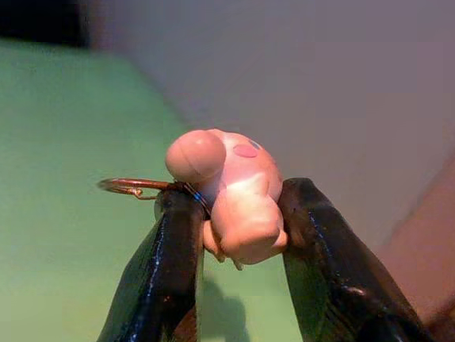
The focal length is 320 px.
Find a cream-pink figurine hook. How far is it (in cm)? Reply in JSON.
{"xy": [238, 177], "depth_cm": 9.0}
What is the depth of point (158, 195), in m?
0.10
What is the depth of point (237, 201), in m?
0.09
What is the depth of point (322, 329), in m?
0.07
